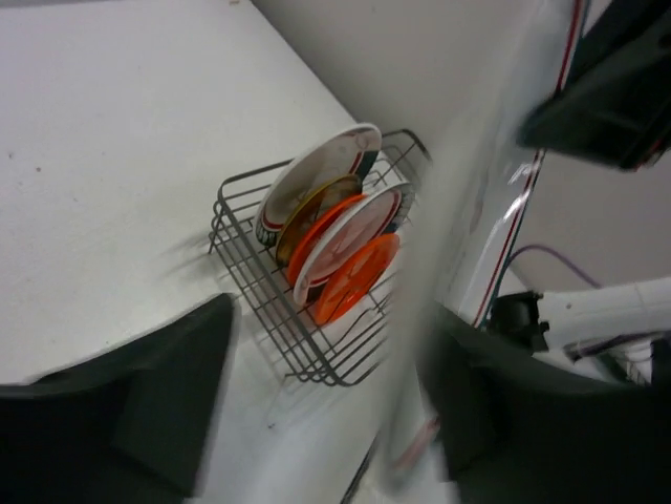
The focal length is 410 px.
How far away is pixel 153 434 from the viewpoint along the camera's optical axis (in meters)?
0.083

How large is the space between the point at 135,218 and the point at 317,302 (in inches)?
9.04

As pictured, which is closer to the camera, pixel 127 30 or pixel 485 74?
pixel 127 30

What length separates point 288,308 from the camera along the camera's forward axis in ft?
1.581

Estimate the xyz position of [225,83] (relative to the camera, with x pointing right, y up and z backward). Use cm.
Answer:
(-17.6, 27.2, -63.8)

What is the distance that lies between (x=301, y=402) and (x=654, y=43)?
0.437 meters

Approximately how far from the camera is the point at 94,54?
0.522 metres

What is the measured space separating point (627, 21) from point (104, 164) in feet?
1.600

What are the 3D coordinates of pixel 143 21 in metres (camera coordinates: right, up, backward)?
(-0.287, 0.346, -0.595)

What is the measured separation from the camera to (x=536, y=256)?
2.765 feet

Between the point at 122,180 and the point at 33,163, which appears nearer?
the point at 33,163

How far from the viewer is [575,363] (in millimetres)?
779

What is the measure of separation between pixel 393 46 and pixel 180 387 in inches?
31.65

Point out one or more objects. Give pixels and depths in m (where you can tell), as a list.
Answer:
- rack [246, 284]: 0.503 m
- blurred plate [472, 210]

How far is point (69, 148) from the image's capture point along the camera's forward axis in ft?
1.473

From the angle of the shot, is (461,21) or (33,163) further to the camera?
(461,21)

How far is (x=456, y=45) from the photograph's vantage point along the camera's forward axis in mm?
709

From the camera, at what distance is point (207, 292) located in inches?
18.47
